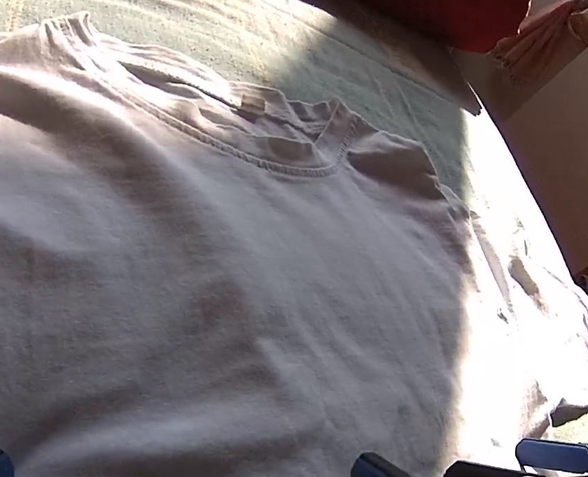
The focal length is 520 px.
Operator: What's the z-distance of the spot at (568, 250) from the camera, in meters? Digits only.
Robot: 1.472
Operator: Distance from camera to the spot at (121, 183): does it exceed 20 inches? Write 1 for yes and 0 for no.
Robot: 0
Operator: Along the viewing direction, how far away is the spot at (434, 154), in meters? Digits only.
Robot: 0.452
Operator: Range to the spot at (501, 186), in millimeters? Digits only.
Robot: 529
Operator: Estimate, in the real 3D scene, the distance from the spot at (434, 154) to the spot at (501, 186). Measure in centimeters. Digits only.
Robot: 12.4
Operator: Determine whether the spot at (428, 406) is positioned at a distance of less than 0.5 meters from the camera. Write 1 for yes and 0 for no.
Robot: 1
